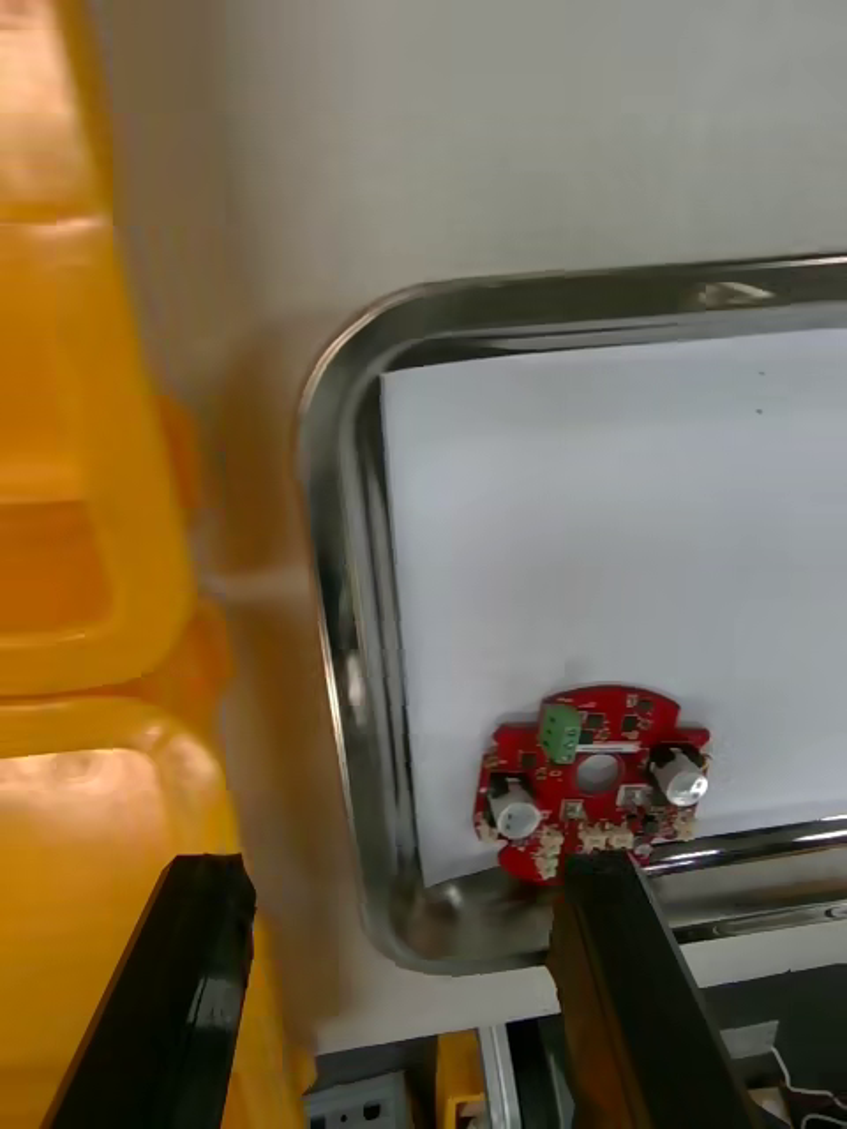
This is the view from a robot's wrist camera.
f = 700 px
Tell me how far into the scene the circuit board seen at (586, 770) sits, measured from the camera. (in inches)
About 10.4 in.
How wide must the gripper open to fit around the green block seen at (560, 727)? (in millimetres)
About 14 mm.
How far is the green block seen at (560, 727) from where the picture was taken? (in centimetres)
About 23.7 cm.
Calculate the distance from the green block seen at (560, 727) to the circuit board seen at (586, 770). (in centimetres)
About 3.8 cm.
